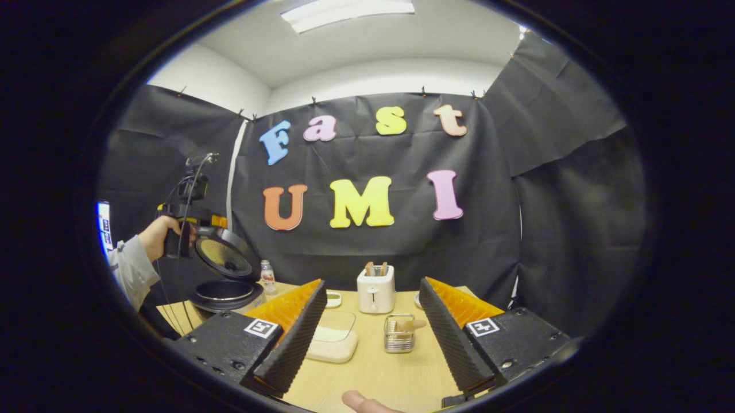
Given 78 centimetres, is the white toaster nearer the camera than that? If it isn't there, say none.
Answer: yes
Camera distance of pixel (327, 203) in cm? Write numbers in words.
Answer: one hundred three centimetres
